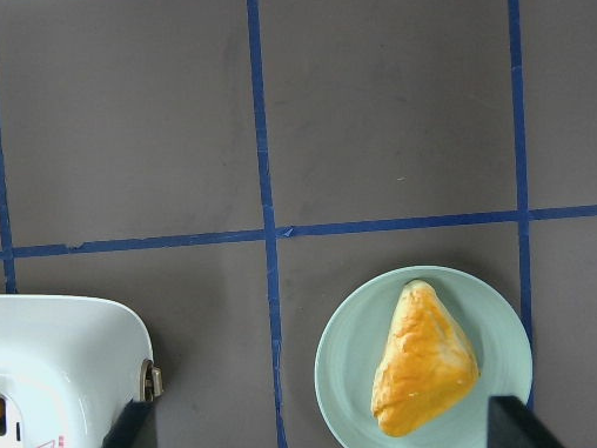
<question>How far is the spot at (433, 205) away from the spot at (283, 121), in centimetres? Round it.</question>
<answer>approx 16 cm</answer>
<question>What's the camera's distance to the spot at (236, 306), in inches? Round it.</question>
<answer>It's roughly 20 in from the lens.</answer>
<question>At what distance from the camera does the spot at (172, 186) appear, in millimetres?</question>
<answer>502 mm from the camera.</answer>
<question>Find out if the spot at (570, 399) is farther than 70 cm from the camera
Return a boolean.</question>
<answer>false</answer>
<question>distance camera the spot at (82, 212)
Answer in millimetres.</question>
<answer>The spot at (82, 212) sits about 501 mm away.</answer>
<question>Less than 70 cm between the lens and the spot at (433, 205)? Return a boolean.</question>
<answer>true</answer>
